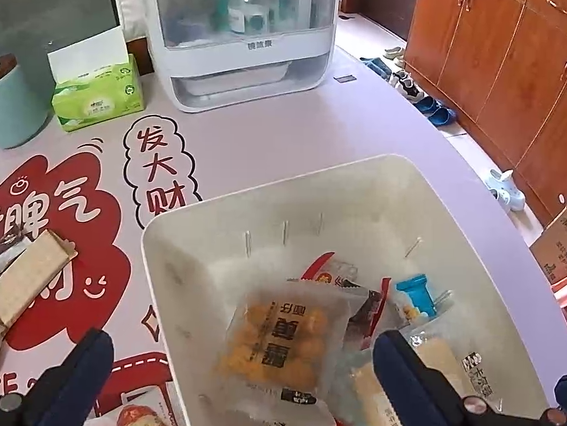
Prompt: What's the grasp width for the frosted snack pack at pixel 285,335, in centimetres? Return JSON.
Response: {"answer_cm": 8.4}

